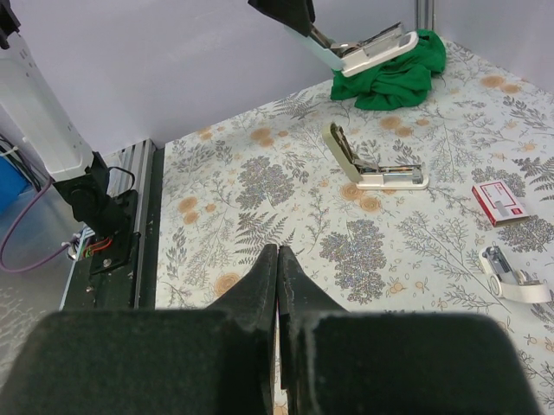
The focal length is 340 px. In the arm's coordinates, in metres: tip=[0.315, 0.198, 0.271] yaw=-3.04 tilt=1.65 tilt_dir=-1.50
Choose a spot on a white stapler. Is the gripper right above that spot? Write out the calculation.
White stapler: at (370, 176)
Where the gripper would land: (355, 413)
Error right in the image ≈ 0.072 m
Error up in the image ≈ 0.302 m
Image right, in the arm's axes = (cos(yaw), sin(yaw)) = (cos(-3.04), sin(-3.04)) = (-0.995, -0.101)
Image up, in the arm's axes = (-sin(yaw), cos(yaw)) = (0.101, -0.995)
Move = error right * image right + error up * image up = 0.072 * (-0.995, -0.101) + 0.302 * (0.101, -0.995) = (-0.041, -0.308) m
New position = tip + move = (0.315, 0.198) + (-0.041, -0.308) = (0.274, -0.110) m
Length of the move = sqrt((-0.041)^2 + (-0.308)^2) = 0.311 m
Lined up (within 0.02 m)? 0.311 >= 0.02, so no
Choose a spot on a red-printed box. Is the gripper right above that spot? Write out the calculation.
Red-printed box: at (503, 207)
Where the gripper would land: (355, 413)
Error right in the image ≈ 0.219 m
Error up in the image ≈ 0.209 m
Image right, in the arm's axes = (cos(yaw), sin(yaw)) = (cos(-3.04), sin(-3.04)) = (-0.995, -0.101)
Image up, in the arm's axes = (-sin(yaw), cos(yaw)) = (0.101, -0.995)
Move = error right * image right + error up * image up = 0.219 * (-0.995, -0.101) + 0.209 * (0.101, -0.995) = (-0.197, -0.230) m
New position = tip + move = (0.315, 0.198) + (-0.197, -0.230) = (0.118, -0.032) m
Length of the move = sqrt((-0.197)^2 + (-0.230)^2) = 0.303 m
Lined up (within 0.02 m)? 0.303 >= 0.02, so no
